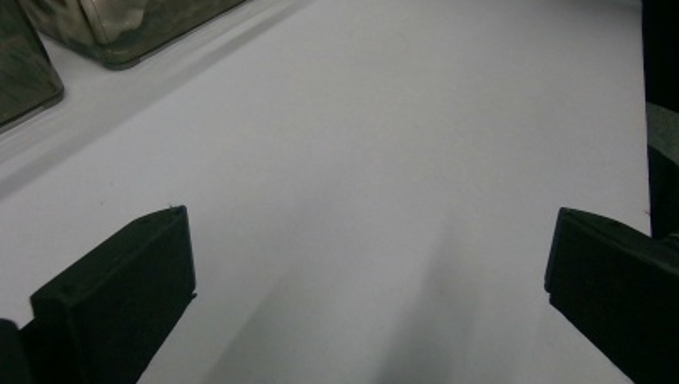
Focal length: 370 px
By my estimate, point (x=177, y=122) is 17.2 cm from the camera.
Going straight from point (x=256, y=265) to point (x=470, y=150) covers 12.1 cm.
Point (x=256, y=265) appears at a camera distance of 13.3 cm.
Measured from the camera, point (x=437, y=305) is 13.3 cm away.
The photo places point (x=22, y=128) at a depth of 15.7 cm.
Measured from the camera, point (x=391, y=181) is 16.8 cm away.
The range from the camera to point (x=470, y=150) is 18.7 cm.
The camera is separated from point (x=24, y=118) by 15.9 cm.
